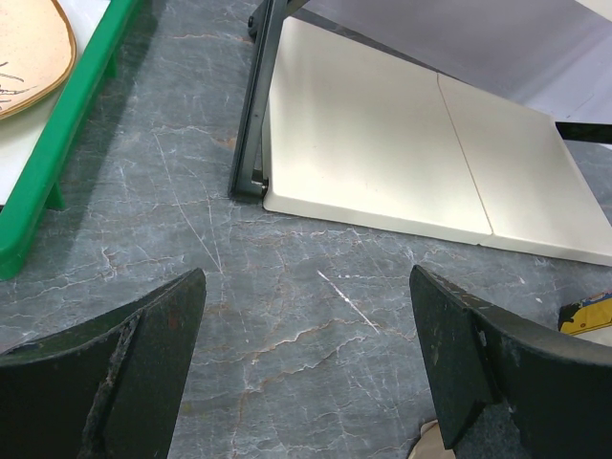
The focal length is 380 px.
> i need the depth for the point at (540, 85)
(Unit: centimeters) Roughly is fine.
~61 cm
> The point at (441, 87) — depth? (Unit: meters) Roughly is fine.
~0.47 m
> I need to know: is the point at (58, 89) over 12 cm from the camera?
yes
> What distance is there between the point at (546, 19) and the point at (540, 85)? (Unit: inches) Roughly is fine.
~4 in
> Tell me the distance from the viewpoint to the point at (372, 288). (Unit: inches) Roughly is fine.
~12 in
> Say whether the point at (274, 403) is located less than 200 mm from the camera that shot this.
no
